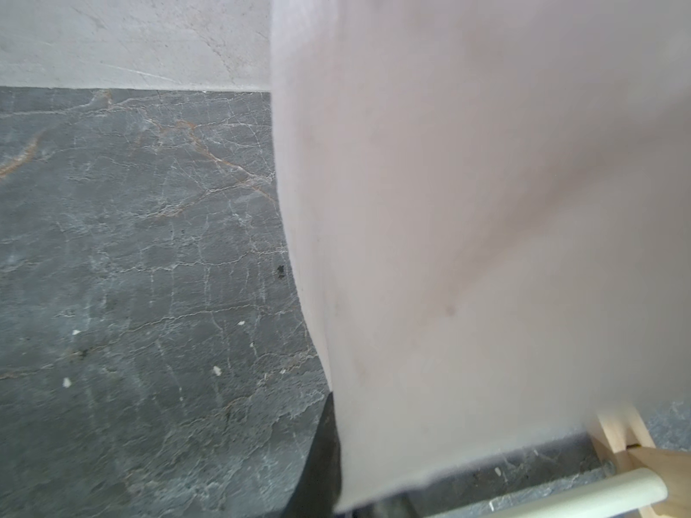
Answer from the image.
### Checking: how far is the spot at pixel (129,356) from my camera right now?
16.4 centimeters

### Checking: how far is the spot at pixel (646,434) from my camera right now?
17.0 centimeters

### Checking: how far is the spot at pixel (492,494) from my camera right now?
15.9 centimeters

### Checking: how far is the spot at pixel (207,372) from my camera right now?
16.5 centimeters

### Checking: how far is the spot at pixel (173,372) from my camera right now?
16.3 centimeters

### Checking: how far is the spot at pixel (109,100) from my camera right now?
23.8 centimeters

